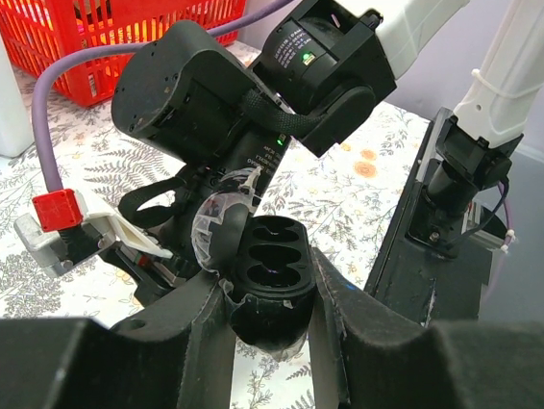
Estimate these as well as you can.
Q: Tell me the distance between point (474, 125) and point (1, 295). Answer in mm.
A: 520 millimetres.
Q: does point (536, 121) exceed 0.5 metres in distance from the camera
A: Yes.
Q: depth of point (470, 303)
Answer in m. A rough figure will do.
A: 0.44 metres.
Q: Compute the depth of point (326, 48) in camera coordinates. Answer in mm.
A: 224 millimetres.
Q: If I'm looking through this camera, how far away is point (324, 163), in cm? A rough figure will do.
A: 57 centimetres.
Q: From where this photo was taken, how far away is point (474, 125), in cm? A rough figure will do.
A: 42 centimetres.
